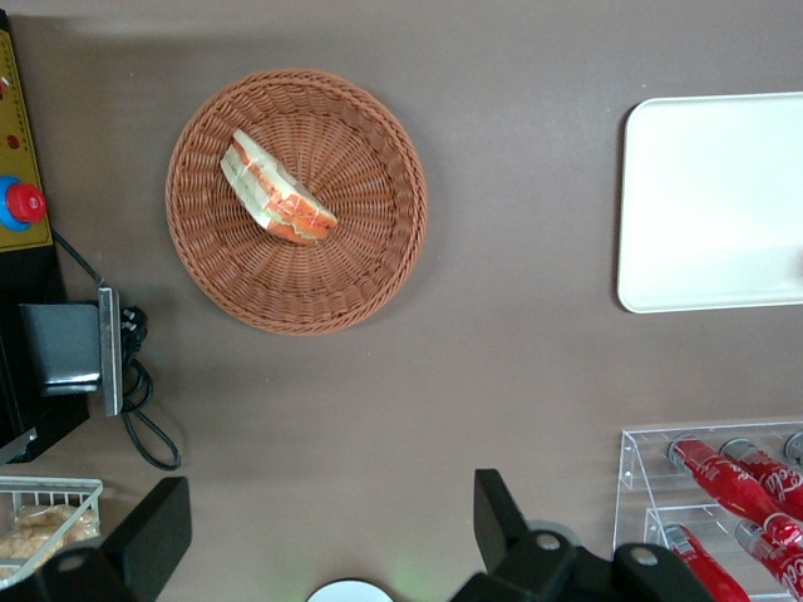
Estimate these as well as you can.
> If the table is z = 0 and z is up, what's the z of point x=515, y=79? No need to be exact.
0 inches
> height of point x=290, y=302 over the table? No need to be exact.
1 inch
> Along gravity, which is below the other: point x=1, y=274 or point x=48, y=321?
point x=48, y=321
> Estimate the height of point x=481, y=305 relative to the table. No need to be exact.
0 inches
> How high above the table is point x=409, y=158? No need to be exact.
2 inches
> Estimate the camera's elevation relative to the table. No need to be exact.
24 inches
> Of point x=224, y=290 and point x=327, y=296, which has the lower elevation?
point x=327, y=296
